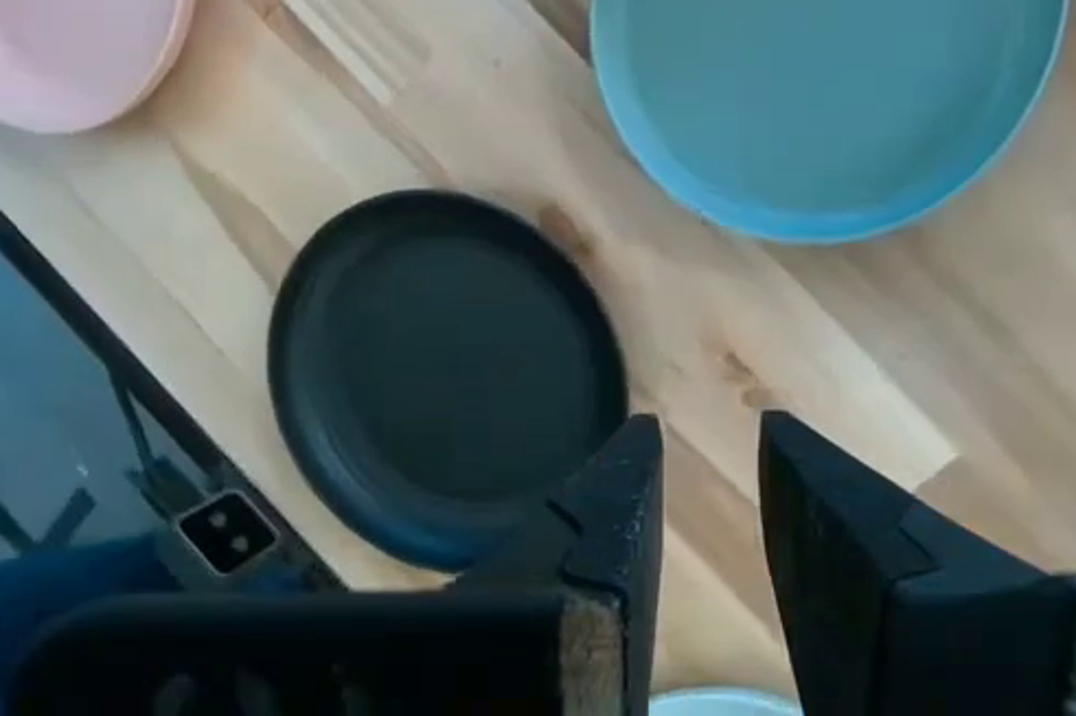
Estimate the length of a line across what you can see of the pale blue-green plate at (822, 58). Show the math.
Actual size ≈ 17.8 cm
Opposite edges: (601, 85), (1042, 85)
Size in the image = 1042 - 601 = 441 px
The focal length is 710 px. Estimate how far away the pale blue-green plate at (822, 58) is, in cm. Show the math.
Depth = focal length · actual size / size in the image = 710 · 17.8 / 441 = 28.7 cm
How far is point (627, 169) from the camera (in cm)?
33.5
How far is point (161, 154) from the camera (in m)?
0.395
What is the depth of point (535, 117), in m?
0.340
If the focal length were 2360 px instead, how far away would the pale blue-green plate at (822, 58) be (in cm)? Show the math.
Depth = focal length · actual size / size in the image = 2360 · 17.8 / 441 = 95.3 cm
